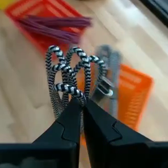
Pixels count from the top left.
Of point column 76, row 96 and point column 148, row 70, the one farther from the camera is point column 148, row 70.
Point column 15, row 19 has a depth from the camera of 35.1 cm.
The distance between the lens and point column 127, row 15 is 42.8 cm.
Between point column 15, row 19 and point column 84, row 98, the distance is 32.2 cm.
